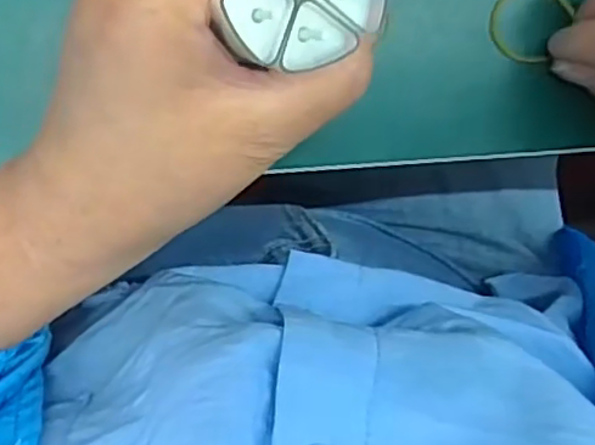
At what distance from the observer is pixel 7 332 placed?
9.01 inches

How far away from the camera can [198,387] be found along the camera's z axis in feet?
0.66

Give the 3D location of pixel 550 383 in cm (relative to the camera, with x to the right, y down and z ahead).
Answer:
(8.2, 5.2, 25.5)

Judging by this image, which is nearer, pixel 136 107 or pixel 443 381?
pixel 136 107

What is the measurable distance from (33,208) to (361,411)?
115 millimetres

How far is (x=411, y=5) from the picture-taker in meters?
0.29

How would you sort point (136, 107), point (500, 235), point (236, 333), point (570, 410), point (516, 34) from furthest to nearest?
point (500, 235) > point (516, 34) > point (570, 410) > point (236, 333) > point (136, 107)

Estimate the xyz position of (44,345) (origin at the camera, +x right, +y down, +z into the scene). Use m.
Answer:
(-0.097, 0.047, 0.277)

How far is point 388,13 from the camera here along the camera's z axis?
286 millimetres

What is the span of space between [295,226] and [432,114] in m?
0.10

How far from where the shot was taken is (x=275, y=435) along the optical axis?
206 mm

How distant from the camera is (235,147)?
201 millimetres

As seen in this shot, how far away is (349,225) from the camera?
391mm

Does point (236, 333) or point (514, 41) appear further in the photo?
point (514, 41)

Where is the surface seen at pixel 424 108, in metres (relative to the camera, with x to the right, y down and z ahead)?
(0.050, -0.046, 0.295)

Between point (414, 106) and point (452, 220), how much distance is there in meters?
0.16

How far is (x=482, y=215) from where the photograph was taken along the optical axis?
0.44 m

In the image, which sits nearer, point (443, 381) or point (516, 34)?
point (443, 381)

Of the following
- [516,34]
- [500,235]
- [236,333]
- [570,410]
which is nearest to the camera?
[236,333]

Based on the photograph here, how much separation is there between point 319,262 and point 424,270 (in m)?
0.10

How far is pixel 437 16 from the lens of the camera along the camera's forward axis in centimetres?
28.9

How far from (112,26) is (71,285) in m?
0.09
